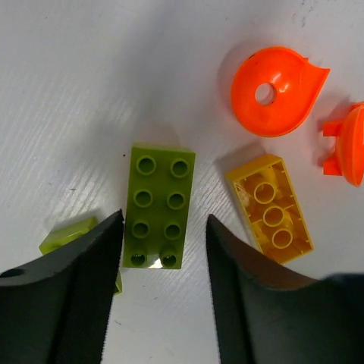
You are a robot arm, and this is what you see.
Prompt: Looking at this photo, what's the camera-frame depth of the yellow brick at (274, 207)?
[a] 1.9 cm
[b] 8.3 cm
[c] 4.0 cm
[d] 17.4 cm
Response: d

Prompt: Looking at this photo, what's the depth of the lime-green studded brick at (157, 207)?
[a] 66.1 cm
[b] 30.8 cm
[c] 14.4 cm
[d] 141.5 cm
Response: c

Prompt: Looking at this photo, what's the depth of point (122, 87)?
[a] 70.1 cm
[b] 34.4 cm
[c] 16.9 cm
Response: c

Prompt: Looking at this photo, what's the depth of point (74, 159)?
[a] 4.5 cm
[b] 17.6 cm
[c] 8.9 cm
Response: b

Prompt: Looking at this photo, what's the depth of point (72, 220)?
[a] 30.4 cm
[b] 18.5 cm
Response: b

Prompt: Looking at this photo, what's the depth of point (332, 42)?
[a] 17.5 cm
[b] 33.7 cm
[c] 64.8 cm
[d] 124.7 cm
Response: a

